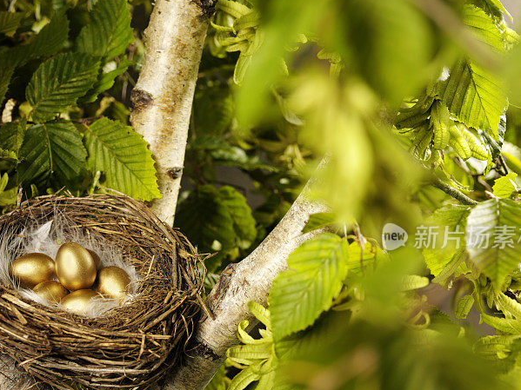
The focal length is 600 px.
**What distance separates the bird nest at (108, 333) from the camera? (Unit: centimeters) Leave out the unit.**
30.0

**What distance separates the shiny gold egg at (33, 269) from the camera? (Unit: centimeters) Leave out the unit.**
37.0

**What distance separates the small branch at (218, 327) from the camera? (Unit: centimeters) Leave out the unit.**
30.2

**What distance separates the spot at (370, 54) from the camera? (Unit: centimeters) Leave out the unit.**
13.4

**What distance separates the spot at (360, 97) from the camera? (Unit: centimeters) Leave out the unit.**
14.0

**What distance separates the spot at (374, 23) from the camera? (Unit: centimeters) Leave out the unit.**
13.3

